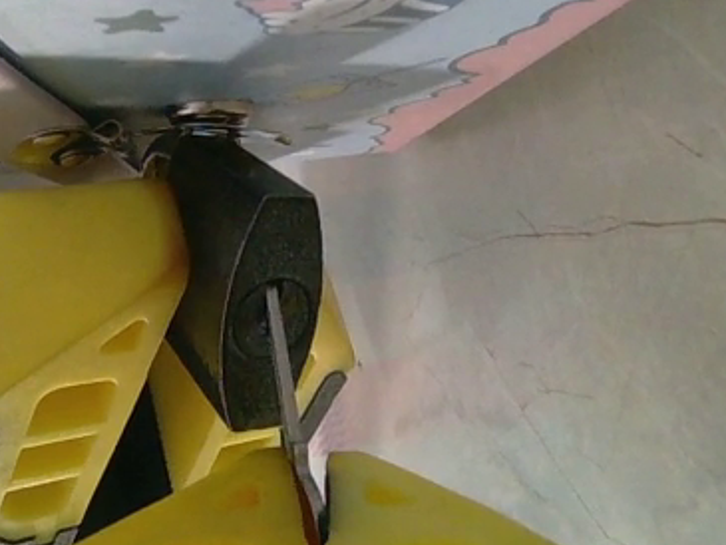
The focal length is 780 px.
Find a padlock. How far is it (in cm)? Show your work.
Location: (245, 291)
Opposite edges: (242, 149), (246, 429)
Size in the image = sqrt((246 - 242)^2 + (429 - 149)^2) = 280 px
Physical size: about 3.7 cm
Distance from the camera = focal length * physical size / size in the image = 780 * 3.7 / 280 = 10.3 cm
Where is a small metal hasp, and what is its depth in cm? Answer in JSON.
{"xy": [195, 116], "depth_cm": 10.3}
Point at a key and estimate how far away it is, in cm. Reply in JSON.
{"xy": [287, 372], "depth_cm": 9.7}
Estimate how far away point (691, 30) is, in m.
0.090
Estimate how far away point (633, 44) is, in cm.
10.1
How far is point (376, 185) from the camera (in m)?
0.235
